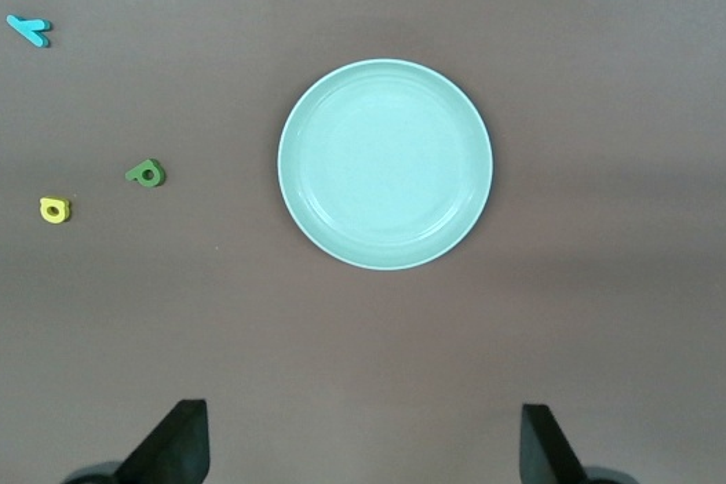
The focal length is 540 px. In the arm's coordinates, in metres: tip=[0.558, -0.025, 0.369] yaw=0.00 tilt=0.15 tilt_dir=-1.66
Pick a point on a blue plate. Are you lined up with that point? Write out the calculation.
Blue plate: at (387, 156)
Going straight down, the gripper lands at: (393, 182)
Offset right in the image ~ -0.006 m
Offset up in the image ~ 0.026 m
Image right, in the arm's axes = (cos(yaw), sin(yaw)) = (cos(0.00), sin(0.00)) = (1.000, 0.000)
Image up, in the arm's axes = (-sin(yaw), cos(yaw)) = (0.000, 1.000)
Move = offset right * image right + offset up * image up = -0.006 * (1.000, 0.000) + 0.026 * (0.000, 1.000) = (-0.006, 0.026) m
Goal = tip + move = (0.558, -0.025) + (-0.006, 0.026) = (0.552, 0.001) m
Length of the move = sqrt((-0.006)**2 + 0.026**2) = 0.027 m
Lined up (within 0.02 m)? 0.027 >= 0.02, so no
